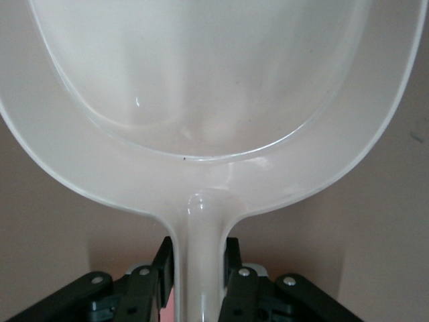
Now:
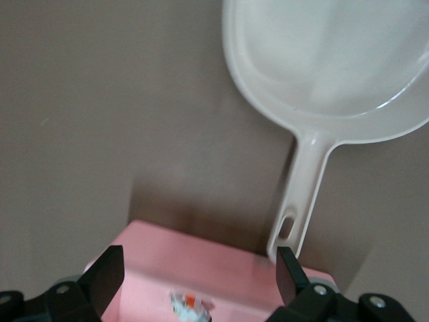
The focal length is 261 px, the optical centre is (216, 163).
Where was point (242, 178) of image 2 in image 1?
hidden
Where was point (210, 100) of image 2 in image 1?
hidden
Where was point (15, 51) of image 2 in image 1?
out of view
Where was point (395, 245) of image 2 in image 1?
[366, 242]
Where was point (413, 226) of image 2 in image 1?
[375, 219]
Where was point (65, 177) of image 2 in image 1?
[20, 251]
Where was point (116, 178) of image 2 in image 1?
[72, 239]
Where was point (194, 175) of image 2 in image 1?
[148, 219]
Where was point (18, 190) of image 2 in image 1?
out of view
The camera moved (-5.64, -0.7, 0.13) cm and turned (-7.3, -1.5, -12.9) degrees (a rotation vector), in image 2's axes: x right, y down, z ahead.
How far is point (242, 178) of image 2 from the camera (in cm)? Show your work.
Match in image 1: hidden, so can't triangulate
Depth: about 32.3 cm
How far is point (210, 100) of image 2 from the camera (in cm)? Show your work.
Match in image 1: hidden, so can't triangulate
Depth: about 29.2 cm
